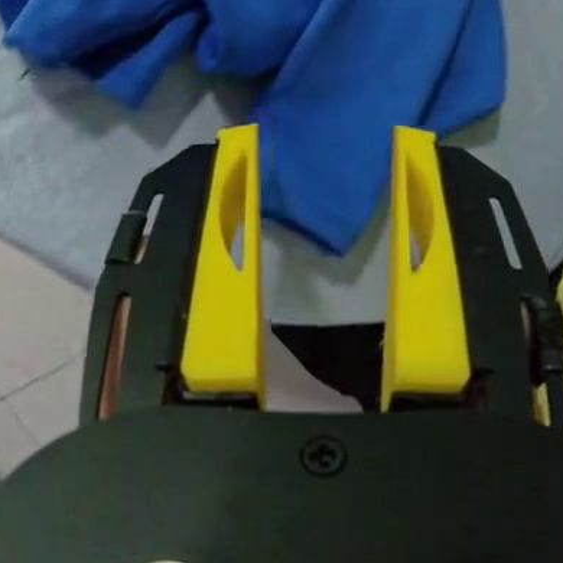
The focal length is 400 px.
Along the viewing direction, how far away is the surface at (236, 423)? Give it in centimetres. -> About 6.0 centimetres
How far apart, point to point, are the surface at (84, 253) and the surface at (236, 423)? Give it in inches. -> About 7.2 inches
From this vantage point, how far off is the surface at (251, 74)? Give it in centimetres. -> About 19.9 centimetres
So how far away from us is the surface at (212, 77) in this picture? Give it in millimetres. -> About 212 millimetres
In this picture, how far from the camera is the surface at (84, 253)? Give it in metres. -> About 0.211 metres
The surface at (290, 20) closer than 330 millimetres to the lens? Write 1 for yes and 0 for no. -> 1
